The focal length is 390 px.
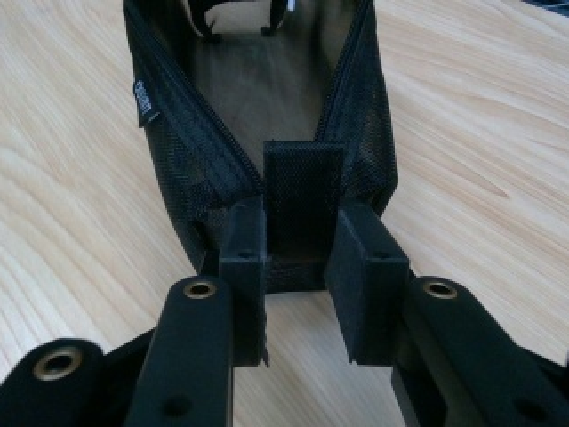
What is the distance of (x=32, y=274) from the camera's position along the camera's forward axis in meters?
0.156

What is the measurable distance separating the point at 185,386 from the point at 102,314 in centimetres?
11.6

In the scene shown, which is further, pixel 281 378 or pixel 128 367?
pixel 281 378

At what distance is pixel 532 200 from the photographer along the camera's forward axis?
0.626 ft

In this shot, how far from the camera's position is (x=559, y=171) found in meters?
0.203

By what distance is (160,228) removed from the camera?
0.565 ft

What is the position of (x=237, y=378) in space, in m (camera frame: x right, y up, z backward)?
(-0.017, -0.059, -0.137)

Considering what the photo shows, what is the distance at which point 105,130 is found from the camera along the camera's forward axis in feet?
0.682

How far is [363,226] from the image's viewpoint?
8.7cm

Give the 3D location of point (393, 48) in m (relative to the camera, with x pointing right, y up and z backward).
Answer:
(0.073, 0.110, -0.264)

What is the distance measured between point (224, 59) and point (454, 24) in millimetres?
169

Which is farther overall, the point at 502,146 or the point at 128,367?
the point at 502,146

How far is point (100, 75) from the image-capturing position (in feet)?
0.781

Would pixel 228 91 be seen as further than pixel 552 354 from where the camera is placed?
Yes

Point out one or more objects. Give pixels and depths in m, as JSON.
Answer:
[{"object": "pouch", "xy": [274, 98], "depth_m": 0.223}]

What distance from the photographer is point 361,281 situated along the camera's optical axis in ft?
0.250

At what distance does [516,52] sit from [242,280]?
27.8cm

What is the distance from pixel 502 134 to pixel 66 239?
0.749ft
